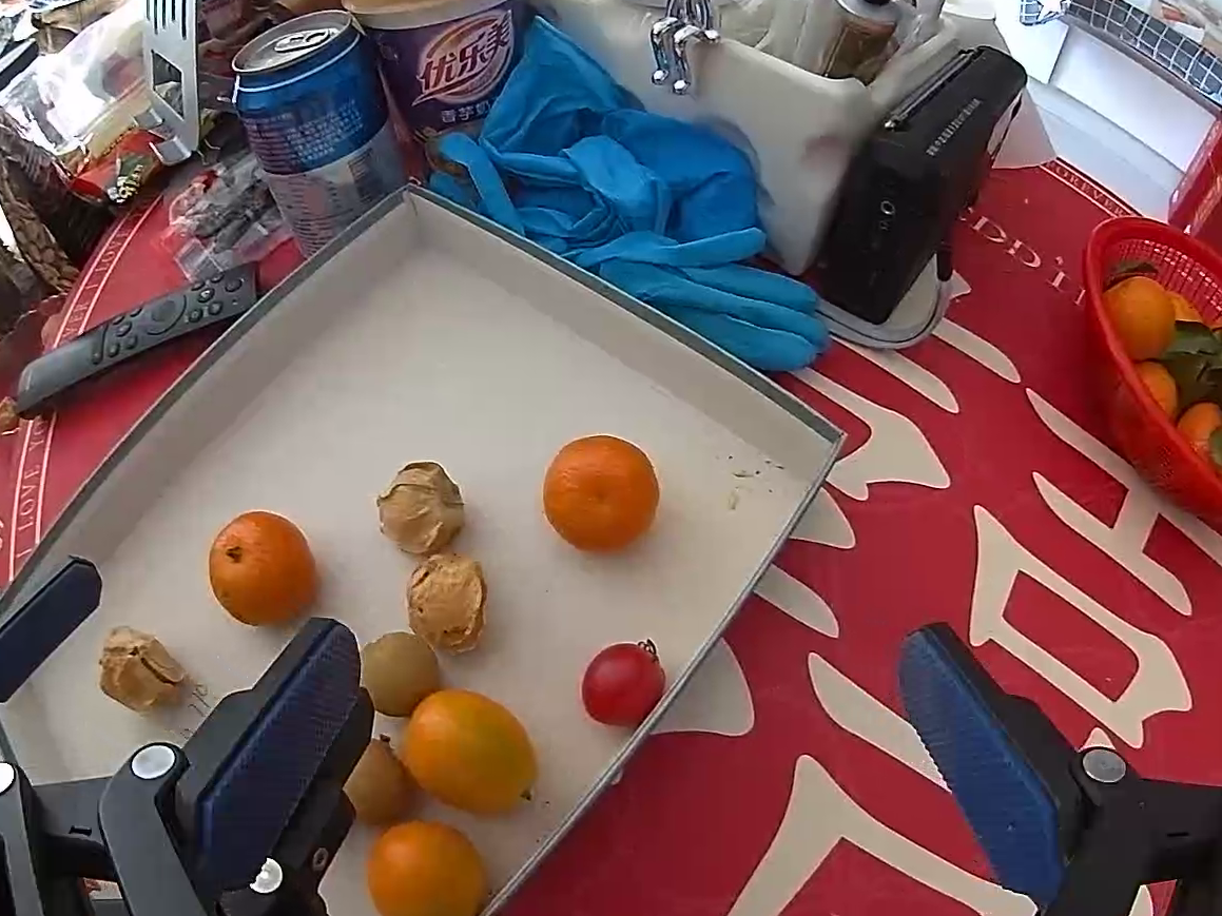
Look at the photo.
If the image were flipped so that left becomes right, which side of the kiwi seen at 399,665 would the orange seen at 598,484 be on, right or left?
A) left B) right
A) left
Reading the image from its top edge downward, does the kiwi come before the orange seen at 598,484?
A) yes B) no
B) no
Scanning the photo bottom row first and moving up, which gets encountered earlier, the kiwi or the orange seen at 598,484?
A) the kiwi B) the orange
A) the kiwi
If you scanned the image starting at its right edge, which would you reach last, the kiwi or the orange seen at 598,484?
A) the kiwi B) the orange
A) the kiwi
